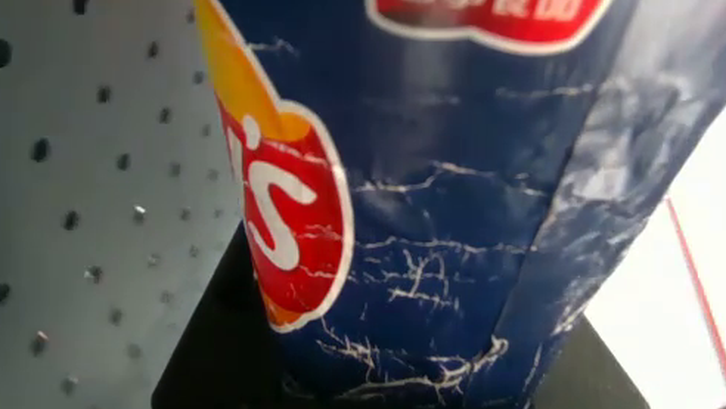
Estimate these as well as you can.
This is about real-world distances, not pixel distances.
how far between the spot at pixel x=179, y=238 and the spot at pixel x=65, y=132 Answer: Approx. 8.4 centimeters
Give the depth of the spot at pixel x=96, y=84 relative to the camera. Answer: Approx. 10.8 centimeters
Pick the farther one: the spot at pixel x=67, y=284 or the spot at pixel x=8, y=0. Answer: The spot at pixel x=67, y=284
